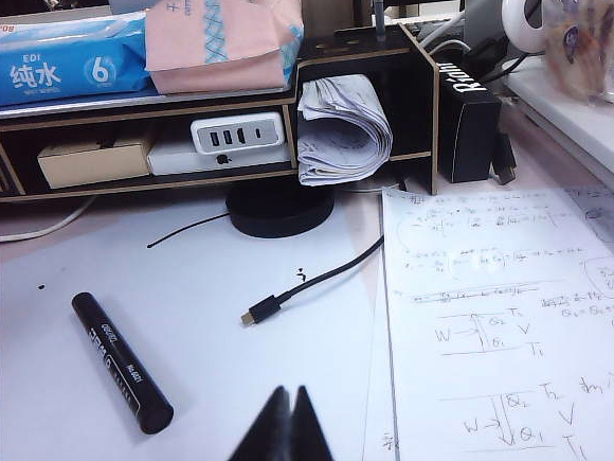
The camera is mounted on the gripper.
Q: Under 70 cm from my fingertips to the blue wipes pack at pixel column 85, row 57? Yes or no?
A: yes
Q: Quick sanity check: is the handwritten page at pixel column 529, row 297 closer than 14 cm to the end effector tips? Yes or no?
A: no
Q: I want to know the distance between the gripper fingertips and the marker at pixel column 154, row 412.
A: about 19.7 cm
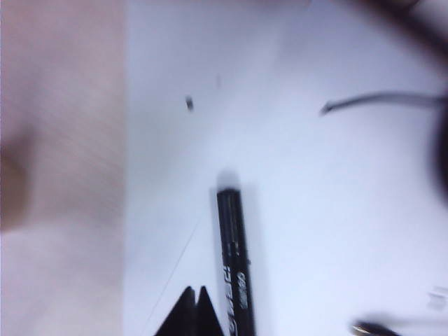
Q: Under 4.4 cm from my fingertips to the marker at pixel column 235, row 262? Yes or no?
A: no
